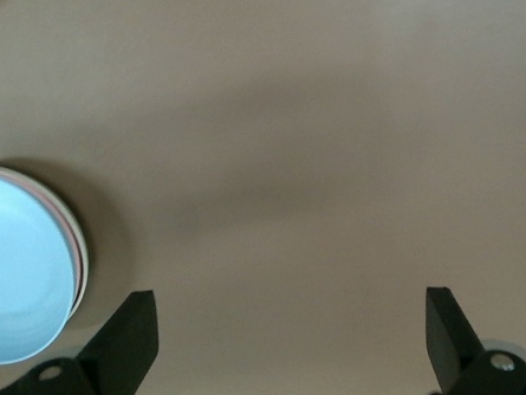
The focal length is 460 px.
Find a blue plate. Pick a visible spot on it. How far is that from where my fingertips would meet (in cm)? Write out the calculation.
Where the fingertips would meet: pixel (292, 297), depth ≈ 16.4 cm
Blue plate: pixel (7, 271), depth ≈ 47.5 cm
Ahead = object depth − fingertip depth = 47.5 − 16.4 = 31.1 cm
Right of the fingertips ≈ -31.9 cm
Down from the fingertips ≈ 8.8 cm
Distance = √(ahead² + right² + down²) = √(31.1² + (-31.9)² + 8.8²) = 45.4 cm
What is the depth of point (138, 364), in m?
0.135
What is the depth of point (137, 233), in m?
0.479
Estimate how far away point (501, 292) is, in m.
0.462
